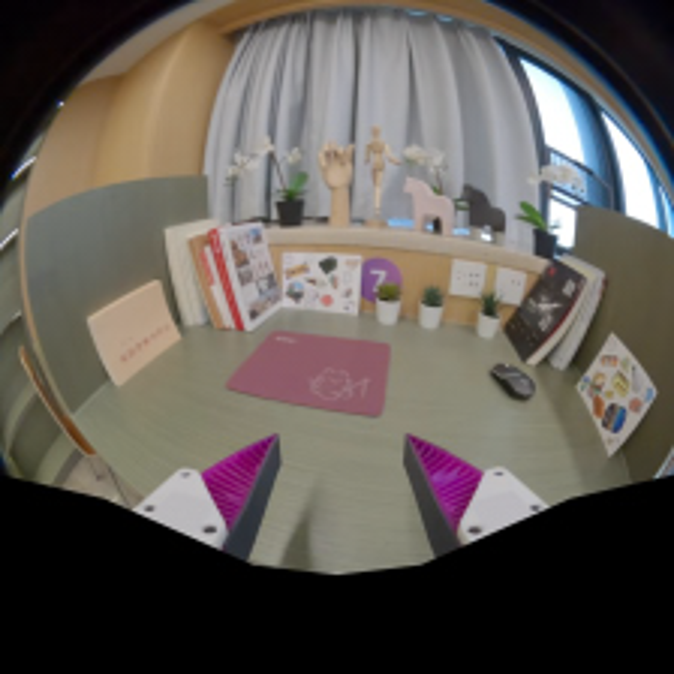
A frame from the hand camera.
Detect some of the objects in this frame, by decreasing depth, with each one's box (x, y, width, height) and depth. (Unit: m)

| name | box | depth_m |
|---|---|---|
| sticker sheet | [283, 253, 78, 63] | 0.675 |
| purple round sign | [361, 259, 42, 42] | 0.635 |
| wooden mannequin figure | [364, 126, 36, 103] | 0.623 |
| small potted plant | [376, 283, 24, 42] | 0.603 |
| pink horse figurine | [403, 178, 51, 57] | 0.600 |
| white orchid plant | [226, 135, 81, 67] | 0.589 |
| small potted plant | [418, 286, 24, 42] | 0.586 |
| wooden hand model | [319, 141, 36, 85] | 0.584 |
| book | [165, 220, 52, 105] | 0.566 |
| book | [208, 223, 72, 108] | 0.558 |
| small potted plant | [475, 292, 24, 48] | 0.546 |
| book | [187, 235, 42, 93] | 0.514 |
| maroon mouse pad | [226, 331, 165, 84] | 0.458 |
| book | [506, 262, 81, 102] | 0.449 |
| pink notebook | [87, 280, 94, 105] | 0.440 |
| black computer mouse | [490, 364, 46, 36] | 0.377 |

